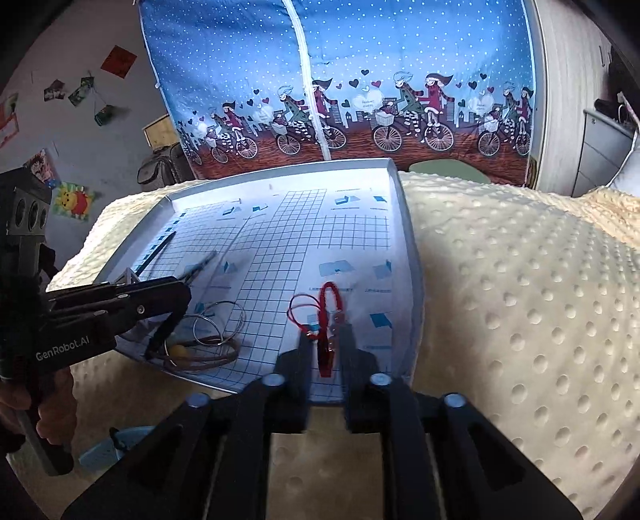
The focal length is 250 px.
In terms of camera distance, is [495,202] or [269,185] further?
[269,185]

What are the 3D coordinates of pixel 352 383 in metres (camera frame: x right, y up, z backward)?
(0.011, -0.039, -0.079)

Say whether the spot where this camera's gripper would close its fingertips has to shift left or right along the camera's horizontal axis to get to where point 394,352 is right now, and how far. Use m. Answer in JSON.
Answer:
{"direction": "right", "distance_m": 0.042}

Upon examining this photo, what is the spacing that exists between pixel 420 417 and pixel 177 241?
0.32m

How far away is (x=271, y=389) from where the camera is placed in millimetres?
72

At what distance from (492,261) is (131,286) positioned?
10.16 inches

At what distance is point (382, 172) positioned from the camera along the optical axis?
0.841 feet

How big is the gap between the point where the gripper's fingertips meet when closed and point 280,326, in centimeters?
4.6

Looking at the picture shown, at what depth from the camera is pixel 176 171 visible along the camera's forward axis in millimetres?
1101

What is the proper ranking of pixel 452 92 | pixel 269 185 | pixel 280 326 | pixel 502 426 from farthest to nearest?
pixel 452 92
pixel 269 185
pixel 280 326
pixel 502 426

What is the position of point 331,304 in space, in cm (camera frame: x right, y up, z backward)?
(0.7, -2.4, -16.9)

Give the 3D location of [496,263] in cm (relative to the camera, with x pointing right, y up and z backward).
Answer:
(12.9, 0.5, -14.9)

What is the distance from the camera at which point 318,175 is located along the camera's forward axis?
0.28 meters

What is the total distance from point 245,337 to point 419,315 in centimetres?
11.6

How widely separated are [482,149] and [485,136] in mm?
47

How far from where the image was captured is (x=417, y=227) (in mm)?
206

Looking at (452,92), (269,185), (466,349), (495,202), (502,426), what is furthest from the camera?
(452,92)

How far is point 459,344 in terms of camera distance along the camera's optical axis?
0.12 metres

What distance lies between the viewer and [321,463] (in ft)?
0.34

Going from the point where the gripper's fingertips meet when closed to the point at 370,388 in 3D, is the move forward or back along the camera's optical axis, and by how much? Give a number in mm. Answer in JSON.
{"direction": "back", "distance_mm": 55}

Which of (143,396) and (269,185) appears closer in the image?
(143,396)

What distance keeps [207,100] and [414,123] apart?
80.2 centimetres

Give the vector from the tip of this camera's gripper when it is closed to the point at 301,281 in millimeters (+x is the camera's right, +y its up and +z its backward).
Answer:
(-17, 28, -61)

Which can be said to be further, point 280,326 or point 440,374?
point 280,326

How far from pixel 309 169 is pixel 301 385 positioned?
0.26m

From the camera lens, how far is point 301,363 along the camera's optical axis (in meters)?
0.09

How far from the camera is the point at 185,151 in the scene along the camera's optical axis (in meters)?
1.02
